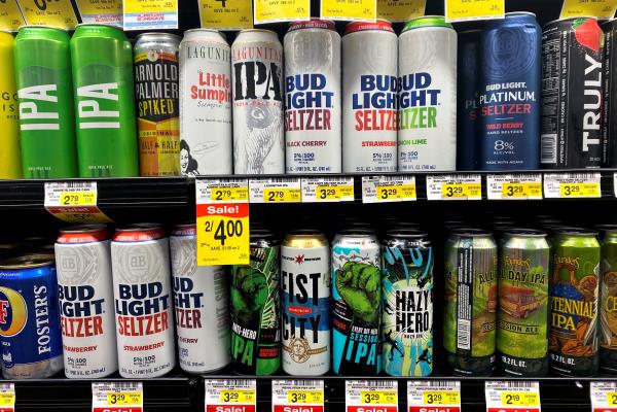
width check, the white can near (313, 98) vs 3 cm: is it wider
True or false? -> True.
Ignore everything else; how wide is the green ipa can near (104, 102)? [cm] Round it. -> 7 cm.
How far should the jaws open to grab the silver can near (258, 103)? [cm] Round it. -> 6 cm.
